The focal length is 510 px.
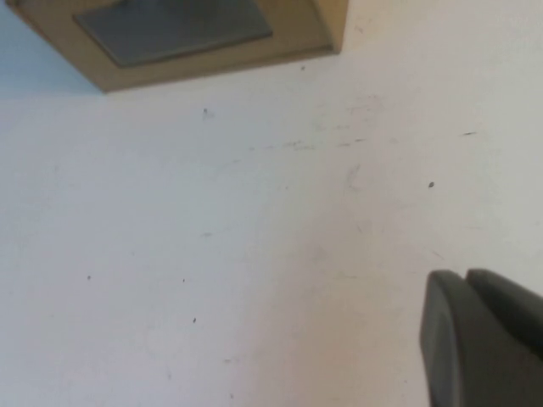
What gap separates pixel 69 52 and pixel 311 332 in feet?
1.269

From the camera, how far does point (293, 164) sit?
1.391 ft

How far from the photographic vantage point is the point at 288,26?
0.439 meters

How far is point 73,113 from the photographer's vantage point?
61.1 centimetres

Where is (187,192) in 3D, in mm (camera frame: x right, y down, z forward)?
(-70, -15, 462)

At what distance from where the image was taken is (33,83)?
690mm

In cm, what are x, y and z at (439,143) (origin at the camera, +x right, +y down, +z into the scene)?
(12.6, -4.8, 37.4)

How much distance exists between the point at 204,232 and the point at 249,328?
9.9 centimetres

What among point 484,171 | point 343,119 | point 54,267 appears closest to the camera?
point 484,171

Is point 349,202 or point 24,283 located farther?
point 24,283

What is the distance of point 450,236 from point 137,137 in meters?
0.333

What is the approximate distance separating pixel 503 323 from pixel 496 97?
0.338 meters

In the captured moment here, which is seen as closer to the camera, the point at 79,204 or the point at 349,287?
the point at 349,287

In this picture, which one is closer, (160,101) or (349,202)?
(349,202)

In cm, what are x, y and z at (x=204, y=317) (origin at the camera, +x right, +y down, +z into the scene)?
(-4.5, 8.2, 38.9)

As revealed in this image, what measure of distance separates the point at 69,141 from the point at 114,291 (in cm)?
22.6

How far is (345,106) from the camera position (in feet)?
1.409

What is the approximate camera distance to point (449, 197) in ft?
1.148

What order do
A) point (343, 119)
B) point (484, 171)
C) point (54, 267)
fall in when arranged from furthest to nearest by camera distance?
point (54, 267) → point (343, 119) → point (484, 171)

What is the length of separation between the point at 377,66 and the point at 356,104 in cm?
4.0

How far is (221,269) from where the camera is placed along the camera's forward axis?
0.404 meters

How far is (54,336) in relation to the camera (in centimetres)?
44.9

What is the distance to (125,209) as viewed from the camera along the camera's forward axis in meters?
0.488
